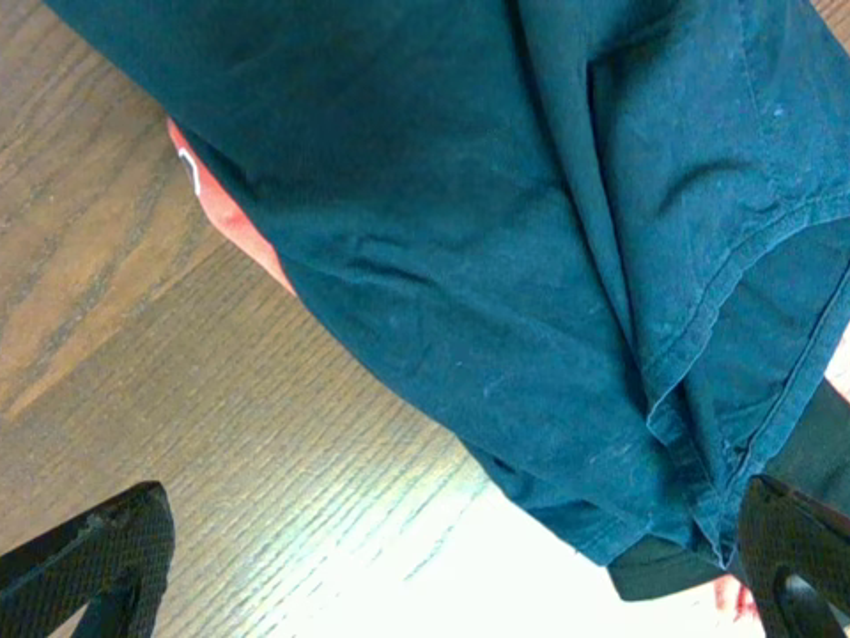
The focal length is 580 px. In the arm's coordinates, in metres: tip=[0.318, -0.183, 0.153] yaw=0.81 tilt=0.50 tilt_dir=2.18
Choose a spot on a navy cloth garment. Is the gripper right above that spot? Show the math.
Navy cloth garment: pixel (579, 194)
Spot straight below the gripper: (411, 417)
Gap right in the image ≈ 0.060 m
Gap up in the image ≈ 0.088 m
Image right, in the arm's axes = (cos(yaw), sin(yaw)) = (cos(0.81), sin(0.81)) = (0.689, 0.724)
Image up, in the arm's axes = (-sin(yaw), cos(yaw)) = (-0.724, 0.689)
Move = gap right × image right + gap up × image up = 0.060 × (0.689, 0.724) + 0.088 × (-0.724, 0.689) = (-0.022, 0.104) m
Goal = tip + move = (0.318, -0.183) + (-0.022, 0.104) = (0.296, -0.079) m
Distance to move = √((-0.022)² + 0.104²) = 0.106 m
Lined up (within 0.02 m)? 0.106 ≥ 0.02, so no
